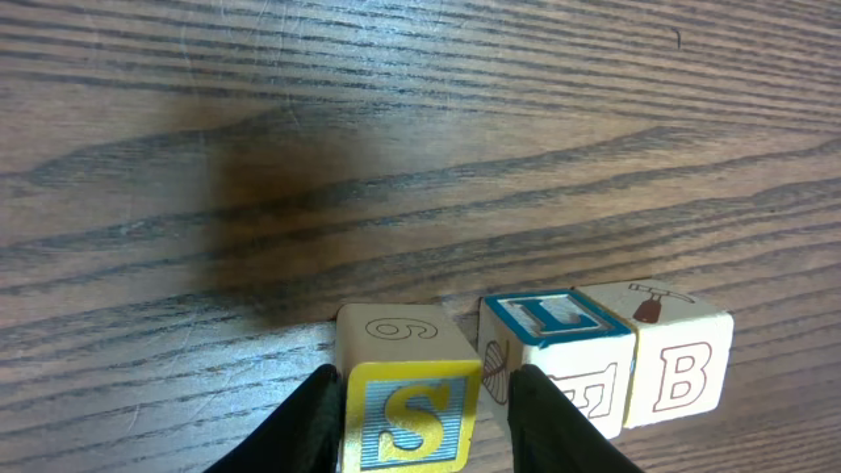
Q: Tap the yellow-faced block at (408, 359) on its side farthest from the whitish block at (685, 329). Does it scoot right or left as the camera sees it?
A: right
Q: Suppose this picture is shown in a mirrored, selfie-style preview. Does the yellow-faced block at (408, 359) appear on the left or right side of the whitish block at (685, 329)?
A: right
